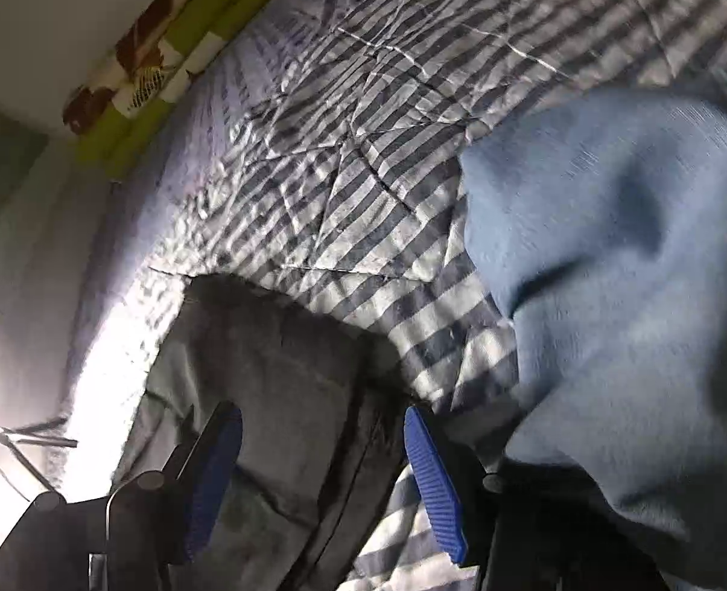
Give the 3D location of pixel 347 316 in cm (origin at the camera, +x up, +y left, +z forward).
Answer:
(-1.0, 0.7, 17.2)

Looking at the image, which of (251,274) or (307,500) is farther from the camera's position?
(251,274)

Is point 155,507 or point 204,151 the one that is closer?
point 155,507

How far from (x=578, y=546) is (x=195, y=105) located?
0.827 metres

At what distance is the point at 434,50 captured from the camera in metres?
0.201

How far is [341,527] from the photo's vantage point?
13.7 centimetres

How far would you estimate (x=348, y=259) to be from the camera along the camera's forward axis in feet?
0.607

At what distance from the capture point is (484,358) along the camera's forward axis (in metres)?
0.122

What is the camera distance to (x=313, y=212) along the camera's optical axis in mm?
220

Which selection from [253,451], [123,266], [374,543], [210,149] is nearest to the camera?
[374,543]

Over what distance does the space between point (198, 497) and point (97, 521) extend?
27 millimetres

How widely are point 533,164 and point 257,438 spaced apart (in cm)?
17.3

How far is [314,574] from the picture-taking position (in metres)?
0.135

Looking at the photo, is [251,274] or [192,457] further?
[251,274]

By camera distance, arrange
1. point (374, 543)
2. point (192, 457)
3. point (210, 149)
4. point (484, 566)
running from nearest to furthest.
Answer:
point (484, 566) → point (192, 457) → point (374, 543) → point (210, 149)

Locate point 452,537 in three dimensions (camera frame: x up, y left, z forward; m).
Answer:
(-0.052, -0.021, 0.068)

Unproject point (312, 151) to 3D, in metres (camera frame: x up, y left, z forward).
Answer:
(0.099, 0.033, 0.242)

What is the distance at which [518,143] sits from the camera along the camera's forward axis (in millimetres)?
90

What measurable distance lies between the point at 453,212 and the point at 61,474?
2.757ft

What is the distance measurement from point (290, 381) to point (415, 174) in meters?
0.117

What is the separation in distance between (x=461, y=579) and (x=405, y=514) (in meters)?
0.035

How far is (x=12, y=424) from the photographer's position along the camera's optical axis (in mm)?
545

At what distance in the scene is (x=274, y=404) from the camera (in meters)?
0.179
